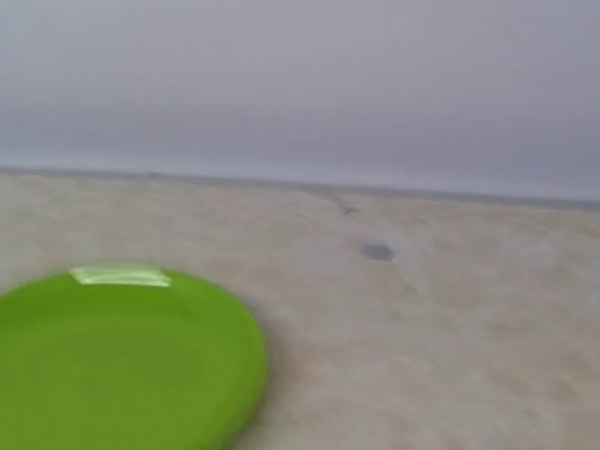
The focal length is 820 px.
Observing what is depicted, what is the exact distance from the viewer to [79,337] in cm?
36.5

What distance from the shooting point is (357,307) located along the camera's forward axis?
0.394 meters

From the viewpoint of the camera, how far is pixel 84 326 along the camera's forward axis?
372 millimetres

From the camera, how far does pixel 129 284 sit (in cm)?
39.0

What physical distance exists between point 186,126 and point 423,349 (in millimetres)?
251

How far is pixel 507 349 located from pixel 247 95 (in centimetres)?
24.7

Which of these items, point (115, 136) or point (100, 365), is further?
point (115, 136)

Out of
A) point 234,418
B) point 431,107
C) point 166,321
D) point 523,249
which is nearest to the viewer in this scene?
point 234,418

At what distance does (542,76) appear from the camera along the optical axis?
0.480 meters

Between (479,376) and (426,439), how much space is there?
0.047m

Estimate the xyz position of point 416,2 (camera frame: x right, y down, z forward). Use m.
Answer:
(0.068, -0.132, 0.475)

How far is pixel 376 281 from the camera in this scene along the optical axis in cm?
41.4

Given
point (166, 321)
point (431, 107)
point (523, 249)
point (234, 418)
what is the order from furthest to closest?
point (431, 107)
point (523, 249)
point (166, 321)
point (234, 418)

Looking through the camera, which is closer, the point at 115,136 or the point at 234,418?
the point at 234,418

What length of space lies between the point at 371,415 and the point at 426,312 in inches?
3.09

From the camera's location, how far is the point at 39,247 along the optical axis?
17.66 inches

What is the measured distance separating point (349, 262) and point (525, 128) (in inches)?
6.08

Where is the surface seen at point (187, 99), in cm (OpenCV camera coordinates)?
(-7.3, -8.2, 53.2)

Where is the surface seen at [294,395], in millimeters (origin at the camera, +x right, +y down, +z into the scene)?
(-3, 71, 339)

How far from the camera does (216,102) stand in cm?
53.0

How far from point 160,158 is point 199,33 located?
0.092 meters

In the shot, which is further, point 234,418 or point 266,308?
point 266,308

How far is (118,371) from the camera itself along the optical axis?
345 mm
